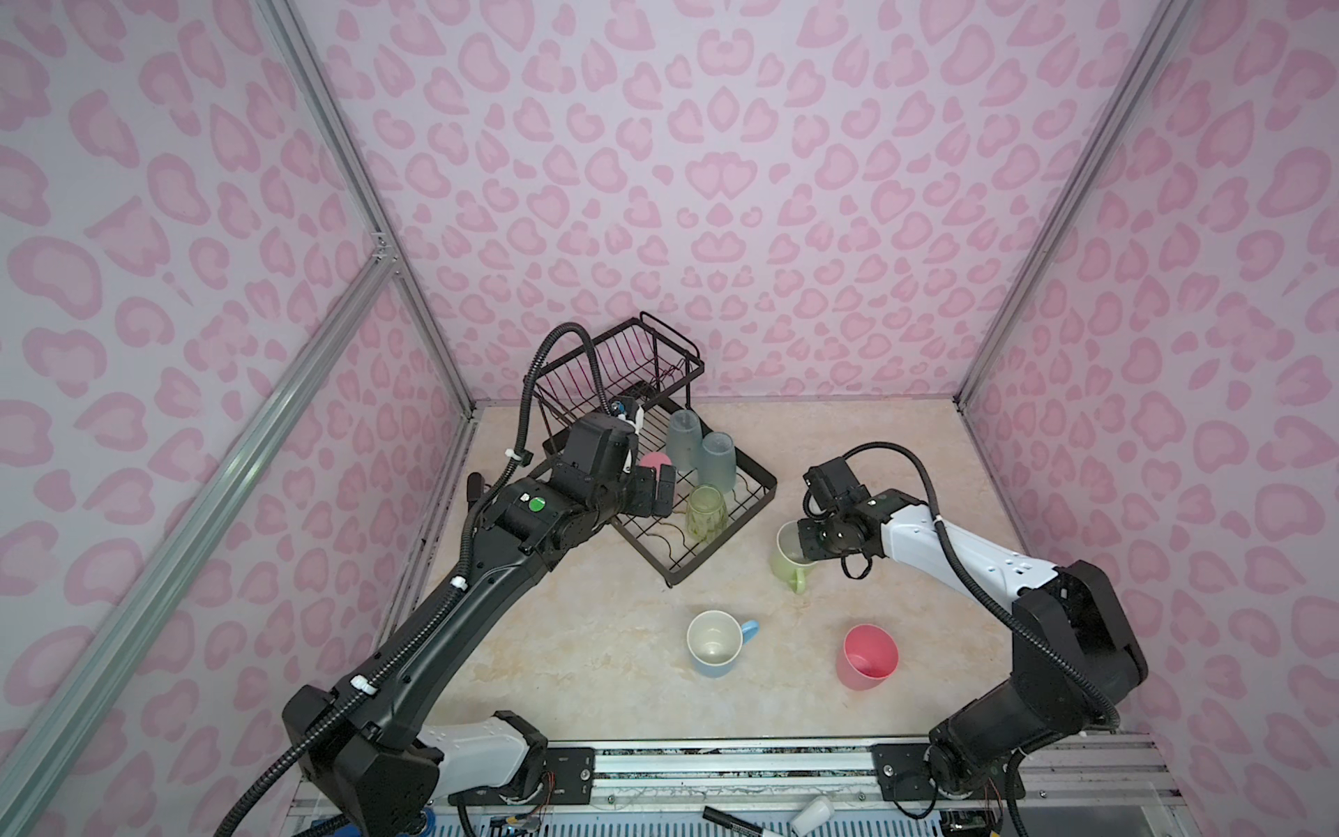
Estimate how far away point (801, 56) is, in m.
0.766
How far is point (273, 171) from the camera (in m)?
0.711
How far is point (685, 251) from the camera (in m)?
0.989
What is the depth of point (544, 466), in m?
0.548
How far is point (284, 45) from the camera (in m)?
0.706
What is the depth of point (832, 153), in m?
0.862
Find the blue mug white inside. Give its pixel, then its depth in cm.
(715, 638), 85.6 cm
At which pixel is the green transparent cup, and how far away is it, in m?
(707, 508), 0.919 m
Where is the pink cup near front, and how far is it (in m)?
(868, 656), 0.848 m
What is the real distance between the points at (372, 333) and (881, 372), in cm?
105.3
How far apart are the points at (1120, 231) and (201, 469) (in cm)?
131.8
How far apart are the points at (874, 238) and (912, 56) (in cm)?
27.8
